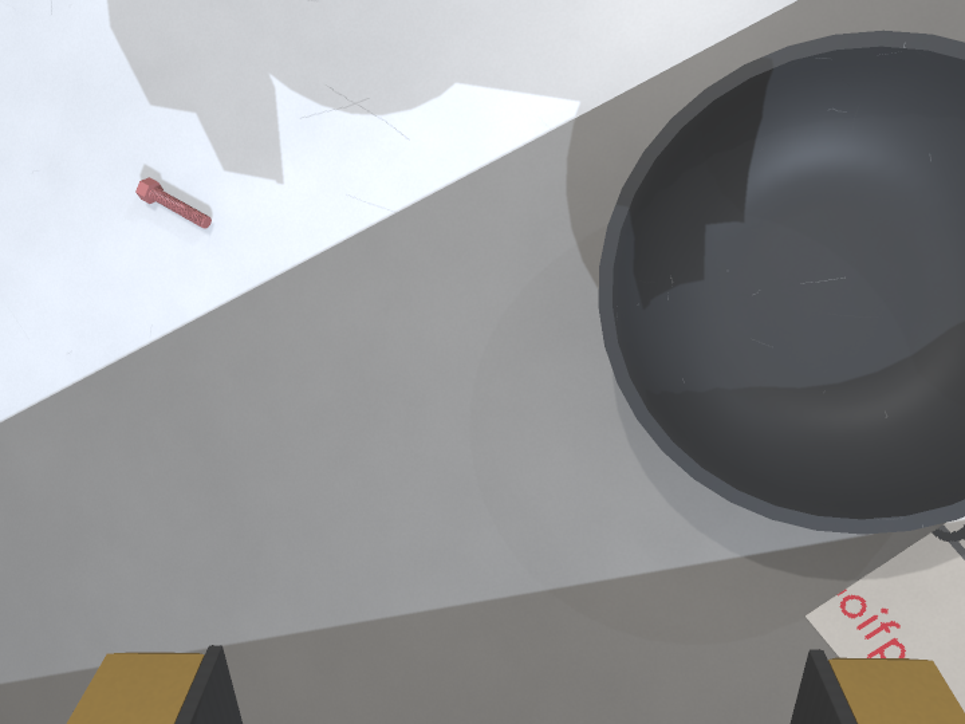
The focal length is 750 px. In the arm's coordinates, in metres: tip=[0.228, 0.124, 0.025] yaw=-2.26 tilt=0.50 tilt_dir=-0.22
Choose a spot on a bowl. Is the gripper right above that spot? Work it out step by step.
Bowl: at (804, 284)
Spot straight below the gripper: (597, 525)
Gap right in the image ≈ 0.049 m
Gap up in the image ≈ 0.060 m
Image right, in the arm's axes = (cos(yaw), sin(yaw)) = (cos(-2.26), sin(-2.26)) = (-0.636, -0.772)
Image up, in the arm's axes = (-sin(yaw), cos(yaw)) = (0.772, -0.636)
Move = gap right × image right + gap up × image up = 0.049 × (-0.636, -0.772) + 0.060 × (0.772, -0.636) = (0.015, -0.076) m
Goal = tip + move = (0.228, 0.124) + (0.015, -0.076) = (0.243, 0.048) m
Length of the move = √(0.015² + (-0.076)²) = 0.077 m
Lined up (within 0.02 m)? 0.077 ≥ 0.02, so no
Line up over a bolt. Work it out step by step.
Bolt: at (157, 195)
Spot straight below the gripper: (597, 525)
Gap right in the image ≈ -0.128 m
Gap up in the image ≈ 0.091 m
Image right, in the arm's axes = (cos(yaw), sin(yaw)) = (cos(-2.26), sin(-2.26)) = (-0.636, -0.772)
Image up, in the arm's axes = (-sin(yaw), cos(yaw)) = (0.772, -0.636)
Move = gap right × image right + gap up × image up = -0.128 × (-0.636, -0.772) + 0.091 × (0.772, -0.636) = (0.152, 0.041) m
Goal = tip + move = (0.228, 0.124) + (0.152, 0.041) = (0.380, 0.165) m
Length of the move = √(0.152² + 0.041²) = 0.157 m
Lined up already (within 0.02 m)? 0.157 ≥ 0.02, so no
